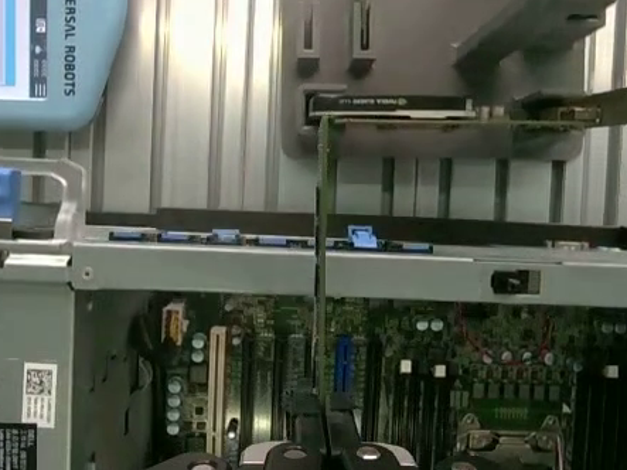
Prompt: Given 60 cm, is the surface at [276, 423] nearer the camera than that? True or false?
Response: True.

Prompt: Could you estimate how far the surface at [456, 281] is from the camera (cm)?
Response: Roughly 22 cm from the viewpoint.

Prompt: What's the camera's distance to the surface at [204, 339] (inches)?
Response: I'd estimate 14 in.

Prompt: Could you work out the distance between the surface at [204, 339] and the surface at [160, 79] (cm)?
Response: It's about 18 cm.

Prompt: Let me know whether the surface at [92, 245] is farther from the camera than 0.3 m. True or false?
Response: False.

